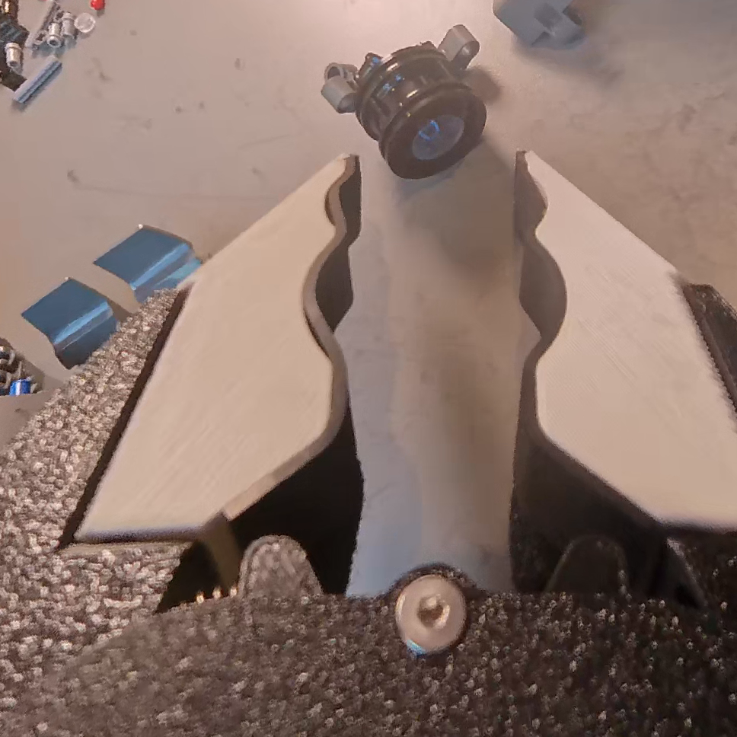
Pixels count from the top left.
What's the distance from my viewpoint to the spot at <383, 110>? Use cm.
From where the picture was taken, the spot at <383, 110> is about 14.7 cm away.

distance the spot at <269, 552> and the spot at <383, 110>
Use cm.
Going straight from the spot at <269, 552> to the spot at <383, 110> covers 11.6 cm.

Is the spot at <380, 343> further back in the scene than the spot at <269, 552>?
yes

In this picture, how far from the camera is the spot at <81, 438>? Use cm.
Looking through the camera, the spot at <81, 438> is about 8.0 cm away.

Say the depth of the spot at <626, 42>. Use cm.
Looking through the camera, the spot at <626, 42> is about 14.7 cm away.

